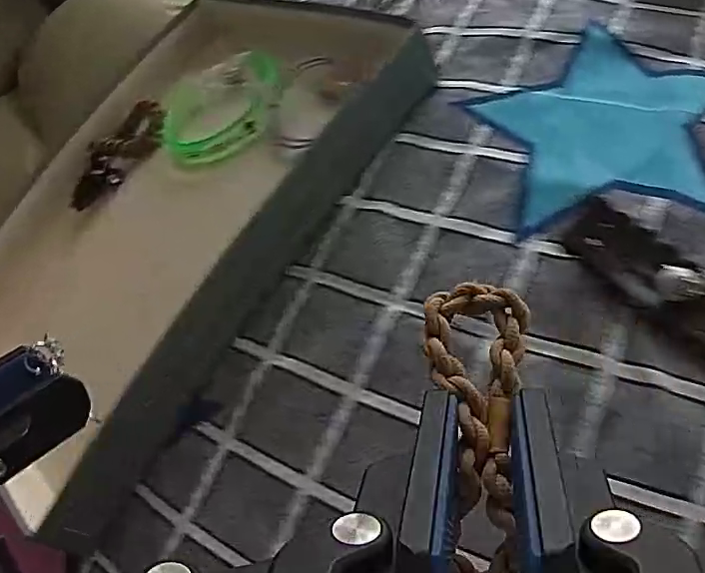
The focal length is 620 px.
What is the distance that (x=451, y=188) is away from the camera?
0.259 meters

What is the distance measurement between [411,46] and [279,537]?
0.715 feet

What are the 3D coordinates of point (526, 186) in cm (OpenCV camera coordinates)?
(7.1, -4.1, 24.4)

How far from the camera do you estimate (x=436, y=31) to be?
31.8cm

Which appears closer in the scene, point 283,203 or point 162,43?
point 283,203

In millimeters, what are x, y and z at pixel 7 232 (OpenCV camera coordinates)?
(-233, -32, 363)

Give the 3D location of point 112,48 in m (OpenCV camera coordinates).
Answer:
(-0.286, -0.262, 0.630)

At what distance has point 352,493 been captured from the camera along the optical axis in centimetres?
21.0

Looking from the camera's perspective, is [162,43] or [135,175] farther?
[162,43]

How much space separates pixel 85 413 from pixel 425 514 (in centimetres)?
13.7

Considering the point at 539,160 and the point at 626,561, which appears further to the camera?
the point at 539,160

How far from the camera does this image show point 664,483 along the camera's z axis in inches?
6.57

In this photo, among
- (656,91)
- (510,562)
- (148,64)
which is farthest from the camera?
(148,64)

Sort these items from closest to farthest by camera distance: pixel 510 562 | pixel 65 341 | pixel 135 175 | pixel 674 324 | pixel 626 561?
pixel 626 561 < pixel 510 562 < pixel 674 324 < pixel 65 341 < pixel 135 175

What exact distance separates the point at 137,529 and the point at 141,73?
29.2 cm

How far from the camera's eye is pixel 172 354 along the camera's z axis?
24.0 cm

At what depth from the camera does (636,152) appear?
0.229 m

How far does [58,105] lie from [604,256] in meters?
0.654

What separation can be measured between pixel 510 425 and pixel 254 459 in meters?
0.139

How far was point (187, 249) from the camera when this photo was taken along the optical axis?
306mm

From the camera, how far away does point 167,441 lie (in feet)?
0.832

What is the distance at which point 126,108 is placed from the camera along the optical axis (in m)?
0.389

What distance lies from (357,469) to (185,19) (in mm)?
332
